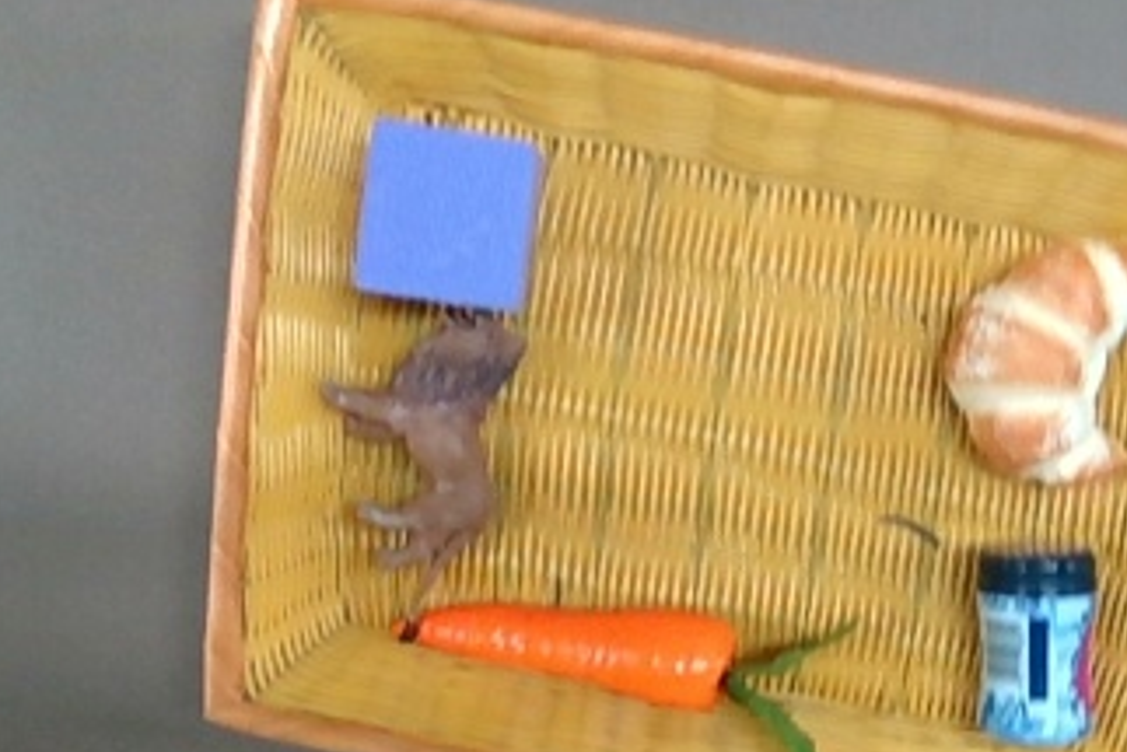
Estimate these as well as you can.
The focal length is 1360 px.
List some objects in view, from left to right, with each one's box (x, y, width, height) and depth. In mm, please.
1. brown animal figurine: [322, 318, 203, 291]; 537 mm
2. blue block: [354, 119, 188, 196]; 486 mm
3. small blue container: [976, 549, 123, 200]; 551 mm

